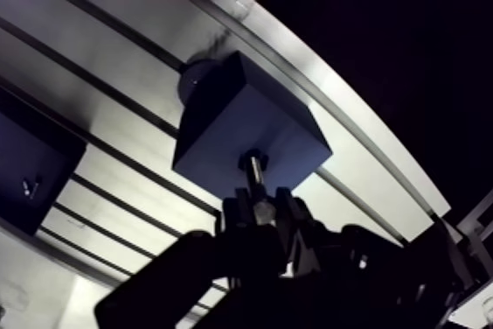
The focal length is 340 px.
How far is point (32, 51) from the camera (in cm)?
23.7
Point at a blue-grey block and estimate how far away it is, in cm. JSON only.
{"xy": [244, 115], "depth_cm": 19.0}
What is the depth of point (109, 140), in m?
0.285
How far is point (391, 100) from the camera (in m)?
1.219
